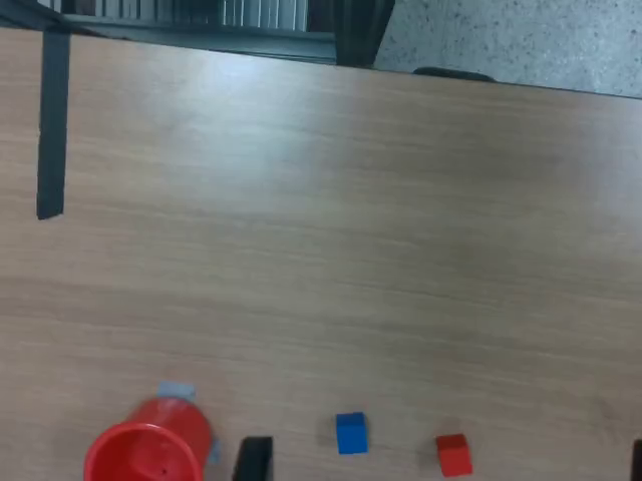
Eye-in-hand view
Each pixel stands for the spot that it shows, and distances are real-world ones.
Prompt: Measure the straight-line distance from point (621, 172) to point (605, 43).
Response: ~801 mm

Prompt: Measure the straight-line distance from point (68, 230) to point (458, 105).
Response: ~349 mm

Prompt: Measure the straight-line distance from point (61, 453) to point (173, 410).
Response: ~130 mm

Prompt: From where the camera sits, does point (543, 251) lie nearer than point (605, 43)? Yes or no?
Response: yes

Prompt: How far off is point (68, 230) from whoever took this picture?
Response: ~536 mm

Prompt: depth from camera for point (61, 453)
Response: ~567 mm

